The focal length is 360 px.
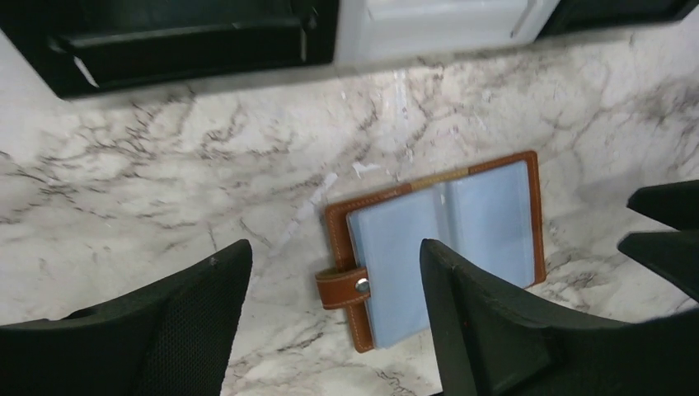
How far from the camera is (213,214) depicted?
0.657ft

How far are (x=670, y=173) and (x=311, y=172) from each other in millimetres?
309

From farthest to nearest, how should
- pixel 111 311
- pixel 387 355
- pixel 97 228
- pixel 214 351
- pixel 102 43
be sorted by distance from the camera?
pixel 387 355
pixel 97 228
pixel 102 43
pixel 214 351
pixel 111 311

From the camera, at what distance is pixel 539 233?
0.867 feet

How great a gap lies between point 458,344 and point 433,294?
0.029m

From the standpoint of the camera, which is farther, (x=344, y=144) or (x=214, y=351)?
(x=344, y=144)

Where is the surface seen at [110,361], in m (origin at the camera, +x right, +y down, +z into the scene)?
(-0.042, 0.027, 0.061)

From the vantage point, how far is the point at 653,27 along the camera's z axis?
27.0 cm

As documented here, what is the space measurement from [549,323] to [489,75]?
0.692 ft

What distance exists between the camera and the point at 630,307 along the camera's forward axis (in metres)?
0.315

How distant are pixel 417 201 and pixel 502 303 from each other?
0.150 metres

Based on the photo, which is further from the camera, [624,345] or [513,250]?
[513,250]

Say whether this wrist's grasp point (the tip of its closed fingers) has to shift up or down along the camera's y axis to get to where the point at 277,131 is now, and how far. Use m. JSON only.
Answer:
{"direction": "up", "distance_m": 0.059}

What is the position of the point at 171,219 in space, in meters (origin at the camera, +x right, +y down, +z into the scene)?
(-0.100, 0.009, 0.195)

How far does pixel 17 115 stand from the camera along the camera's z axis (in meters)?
0.168

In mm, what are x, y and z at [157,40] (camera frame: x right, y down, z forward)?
(-79, -66, 143)

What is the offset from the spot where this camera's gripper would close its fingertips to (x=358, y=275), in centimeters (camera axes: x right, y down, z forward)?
(1.0, 2.5, 6.4)

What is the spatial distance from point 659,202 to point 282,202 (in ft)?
0.739

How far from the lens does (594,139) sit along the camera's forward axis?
0.271m

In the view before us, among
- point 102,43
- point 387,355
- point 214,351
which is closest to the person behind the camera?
point 214,351

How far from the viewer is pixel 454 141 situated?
237 mm

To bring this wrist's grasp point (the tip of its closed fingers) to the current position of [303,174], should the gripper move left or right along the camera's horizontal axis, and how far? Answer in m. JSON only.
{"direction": "left", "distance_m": 0.022}

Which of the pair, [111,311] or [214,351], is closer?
[111,311]

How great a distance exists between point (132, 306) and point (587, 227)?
12.35 inches

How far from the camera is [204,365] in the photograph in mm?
100

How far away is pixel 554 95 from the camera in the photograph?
10.00 inches

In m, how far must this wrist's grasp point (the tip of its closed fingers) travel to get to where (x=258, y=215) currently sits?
0.077
